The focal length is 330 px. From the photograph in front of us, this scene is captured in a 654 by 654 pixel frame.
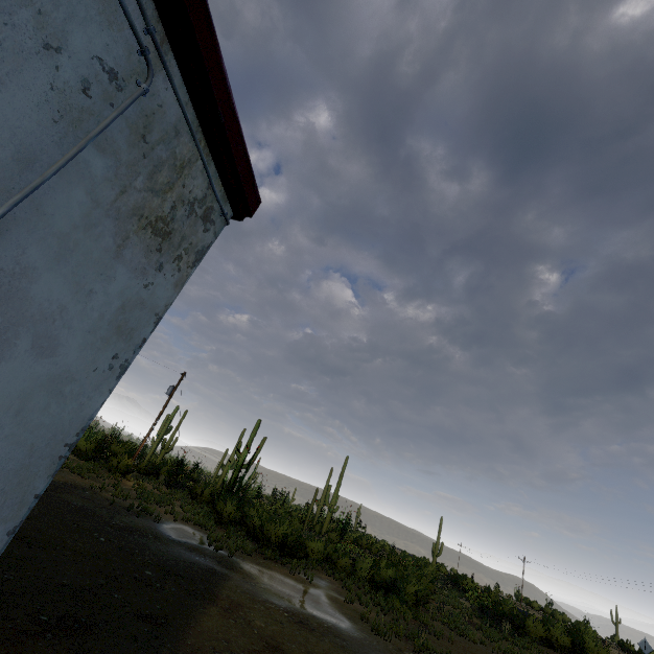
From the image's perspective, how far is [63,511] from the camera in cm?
1040

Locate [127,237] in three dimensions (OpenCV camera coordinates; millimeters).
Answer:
(-972, -437, 1642)

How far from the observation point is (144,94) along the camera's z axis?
4.90 ft

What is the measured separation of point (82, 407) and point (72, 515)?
40.1 ft

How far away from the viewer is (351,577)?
63.0 ft

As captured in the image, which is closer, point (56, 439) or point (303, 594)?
point (56, 439)

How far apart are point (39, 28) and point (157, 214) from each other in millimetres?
776

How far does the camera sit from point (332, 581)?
17.7 m

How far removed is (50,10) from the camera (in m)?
1.11

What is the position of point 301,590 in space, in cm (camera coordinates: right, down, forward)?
(-101, 1040, 1313)

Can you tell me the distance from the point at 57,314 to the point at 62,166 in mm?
590

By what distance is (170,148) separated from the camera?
174 centimetres

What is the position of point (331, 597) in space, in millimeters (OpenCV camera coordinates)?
(203, 11498, 14175)

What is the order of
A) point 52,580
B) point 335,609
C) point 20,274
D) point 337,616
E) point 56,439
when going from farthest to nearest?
point 335,609
point 337,616
point 52,580
point 56,439
point 20,274

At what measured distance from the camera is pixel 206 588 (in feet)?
29.3

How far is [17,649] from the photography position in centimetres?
407

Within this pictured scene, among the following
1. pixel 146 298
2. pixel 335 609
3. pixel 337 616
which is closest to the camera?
pixel 146 298

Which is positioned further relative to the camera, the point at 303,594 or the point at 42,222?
the point at 303,594

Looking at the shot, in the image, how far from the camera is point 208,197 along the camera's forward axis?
213cm

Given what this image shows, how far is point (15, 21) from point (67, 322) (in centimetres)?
103

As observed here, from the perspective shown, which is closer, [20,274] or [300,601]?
[20,274]

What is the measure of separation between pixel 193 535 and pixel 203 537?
58 centimetres

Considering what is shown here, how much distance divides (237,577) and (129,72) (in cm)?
1391
